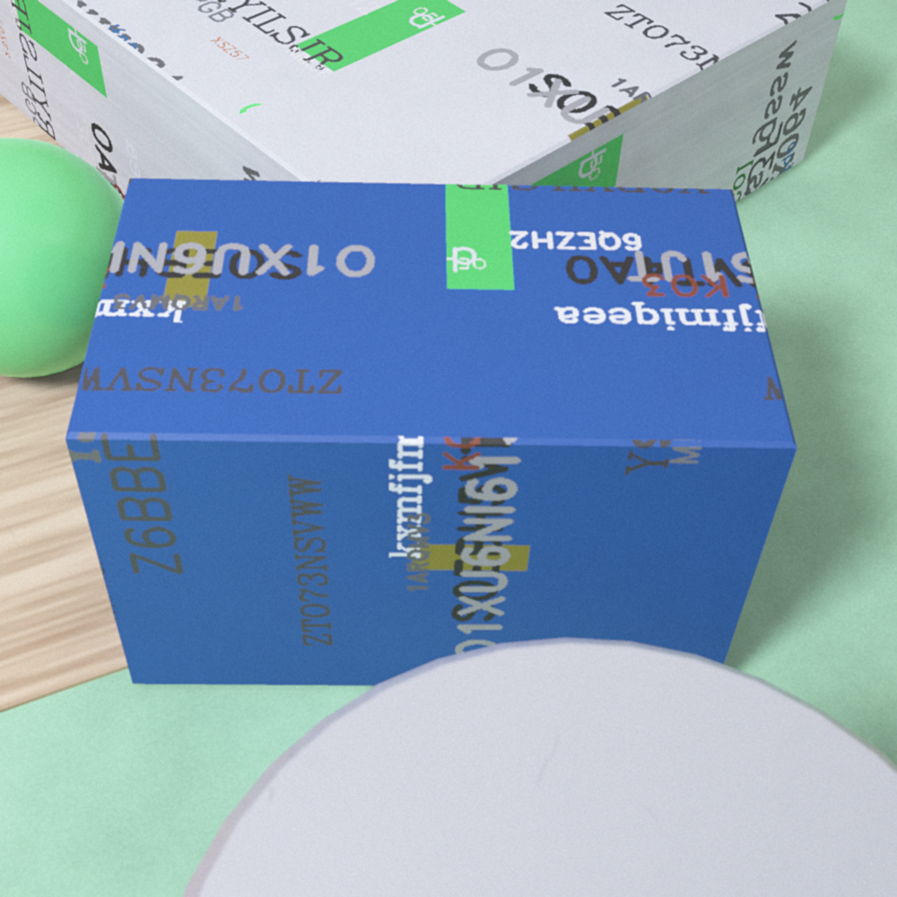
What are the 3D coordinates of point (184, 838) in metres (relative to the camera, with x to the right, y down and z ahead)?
(-0.050, 0.074, 0.252)

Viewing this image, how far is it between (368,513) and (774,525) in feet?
0.388

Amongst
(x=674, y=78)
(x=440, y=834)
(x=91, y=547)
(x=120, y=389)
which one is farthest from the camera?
(x=674, y=78)

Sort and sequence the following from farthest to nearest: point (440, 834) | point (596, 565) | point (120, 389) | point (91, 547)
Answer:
point (91, 547)
point (596, 565)
point (120, 389)
point (440, 834)

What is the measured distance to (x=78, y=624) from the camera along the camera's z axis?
282 mm

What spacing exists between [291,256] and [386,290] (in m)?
0.020

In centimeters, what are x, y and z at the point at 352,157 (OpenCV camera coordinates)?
(-2.2, -6.6, 30.0)

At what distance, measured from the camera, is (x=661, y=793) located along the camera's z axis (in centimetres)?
12.7

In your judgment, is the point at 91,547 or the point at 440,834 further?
the point at 91,547

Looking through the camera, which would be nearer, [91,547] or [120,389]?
[120,389]

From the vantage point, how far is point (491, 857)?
0.400 ft

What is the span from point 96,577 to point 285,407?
0.093 metres

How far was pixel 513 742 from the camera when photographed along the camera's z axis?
130mm

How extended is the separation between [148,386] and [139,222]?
0.044m

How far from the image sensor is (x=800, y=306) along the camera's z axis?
359 mm

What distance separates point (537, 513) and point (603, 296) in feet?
0.140

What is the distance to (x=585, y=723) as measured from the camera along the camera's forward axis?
13.2 cm

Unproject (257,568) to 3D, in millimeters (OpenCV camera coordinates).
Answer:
(-35, 22, 243)

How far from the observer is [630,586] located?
24.8 cm

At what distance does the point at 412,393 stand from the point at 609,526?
4.3cm

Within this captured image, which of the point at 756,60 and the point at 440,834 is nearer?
the point at 440,834

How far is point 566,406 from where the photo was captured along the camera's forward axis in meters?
0.223

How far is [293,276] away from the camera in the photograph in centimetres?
24.3
